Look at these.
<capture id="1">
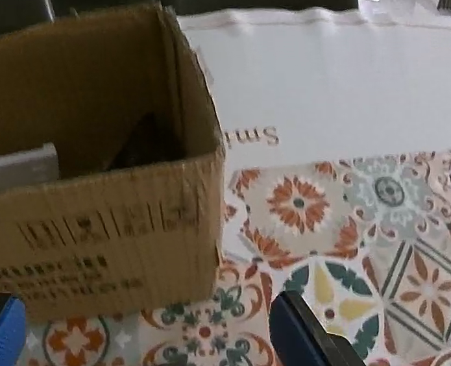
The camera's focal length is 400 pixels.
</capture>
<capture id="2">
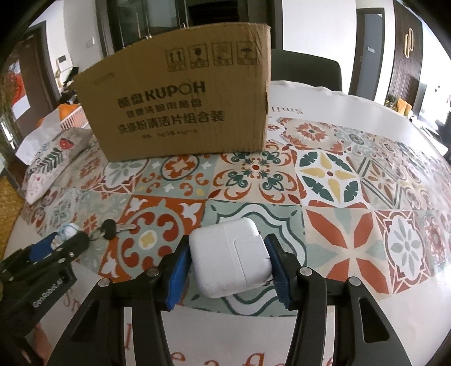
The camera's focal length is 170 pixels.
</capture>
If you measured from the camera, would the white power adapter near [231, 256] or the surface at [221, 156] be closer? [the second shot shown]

That's the white power adapter near [231, 256].

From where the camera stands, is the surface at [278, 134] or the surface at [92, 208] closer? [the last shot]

The surface at [92, 208] is nearer the lens.

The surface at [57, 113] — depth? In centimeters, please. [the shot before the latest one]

Maybe 28.7 cm.

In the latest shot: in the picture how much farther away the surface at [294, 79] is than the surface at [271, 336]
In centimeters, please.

Looks like 47.3 cm.

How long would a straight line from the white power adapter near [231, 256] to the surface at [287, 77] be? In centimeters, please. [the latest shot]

Around 73.7 cm.

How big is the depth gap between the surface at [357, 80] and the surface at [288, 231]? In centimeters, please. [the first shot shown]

About 13.3 cm further away.

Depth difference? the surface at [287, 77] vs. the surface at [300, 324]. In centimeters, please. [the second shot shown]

Roughly 52.0 cm.

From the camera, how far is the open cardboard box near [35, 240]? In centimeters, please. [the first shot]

Its depth is about 17.0 cm.

